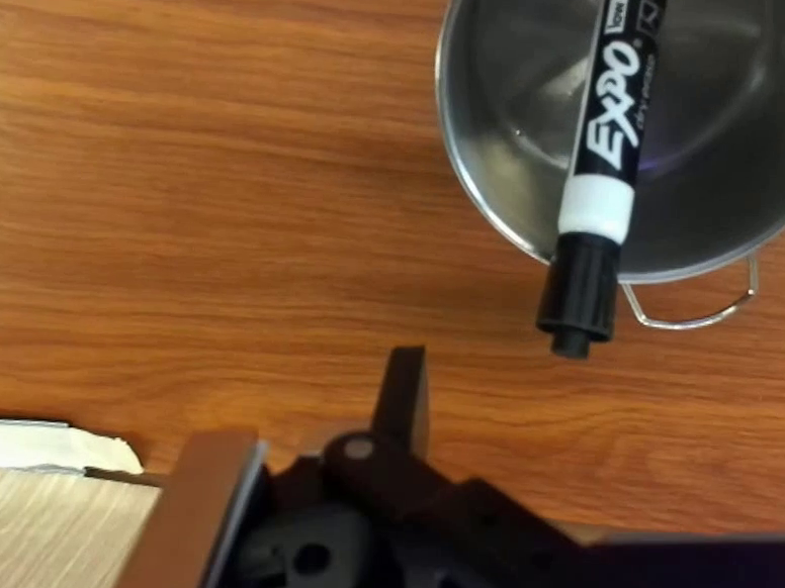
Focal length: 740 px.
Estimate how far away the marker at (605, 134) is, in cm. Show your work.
Physical size: about 1.5 cm
Opposite edges: (577, 130), (641, 141)
Apparent size = sqrt((641 - 577)^2 + (141 - 130)^2) = 65 px
Distance from the camera = focal length * physical size / apparent size = 740 * 1.5 / 65 = 17.1 cm
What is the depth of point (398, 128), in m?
0.237
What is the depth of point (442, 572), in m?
0.090
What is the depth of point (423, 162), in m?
0.242
